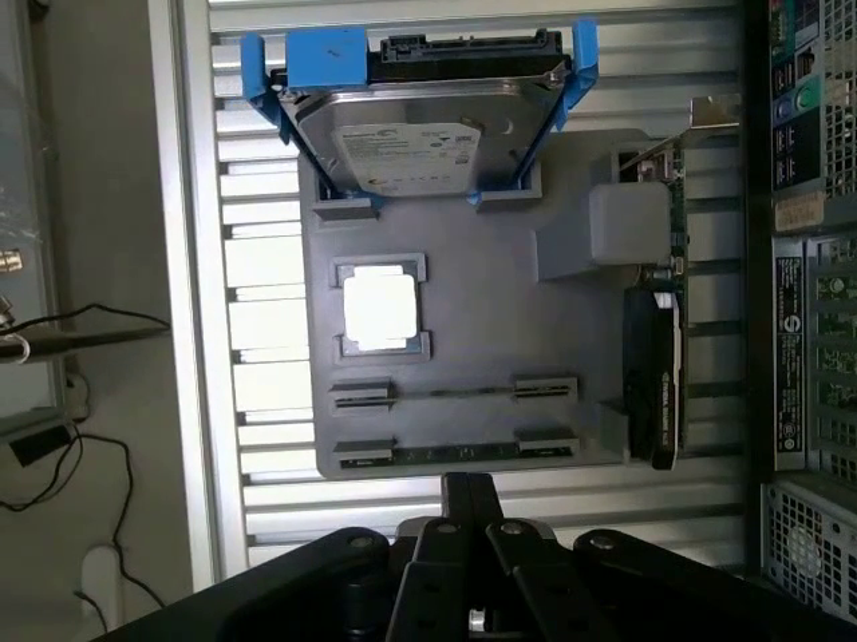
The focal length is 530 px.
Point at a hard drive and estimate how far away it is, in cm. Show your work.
Pixel: (421, 117)
Edges: (266, 117), (569, 108)
Apparent size = √((569 - 266)² + (117 - 108)²) = 303 px
True size ≈ 11.1 cm
Depth = focal length × true size / apparent size = 530 × 11.1 / 303 = 19.4 cm
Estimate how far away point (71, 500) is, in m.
1.224
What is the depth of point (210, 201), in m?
0.332
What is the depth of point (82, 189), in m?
1.152
